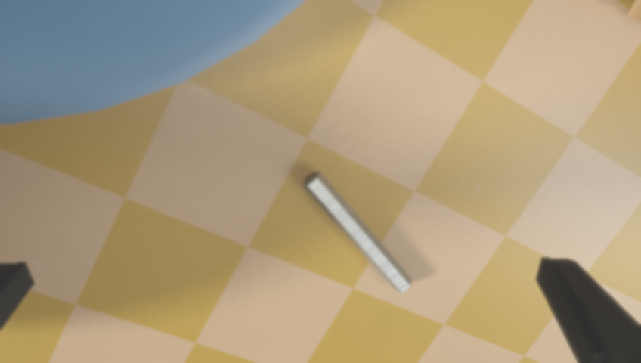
Is the point at <72, 272> in excess of 5 centimetres from the lens? Return a boolean.

true

Which is at a greater distance from the camera, the point at <360, 349> or the point at <60, 299>? Answer in a sentence.

Between the point at <360, 349> and the point at <60, 299>, the more distant from the lens is the point at <360, 349>.

Tell me the distance from the viewpoint to the point at <417, 127>. Give it in cm. Roughly is fine. Tell me briefly.

The camera depth at the point at <417, 127> is 12 centimetres.

Give me the range from the camera to the point at <256, 215>. Give it in cm. Roughly is fine. Answer in a sentence.

The range from the camera to the point at <256, 215> is 12 centimetres.

What's the distance from my viewpoint to the point at <510, 146>? Give it in cm. Roughly is fine. Answer in a sentence.

The point at <510, 146> has a depth from the camera of 12 centimetres.

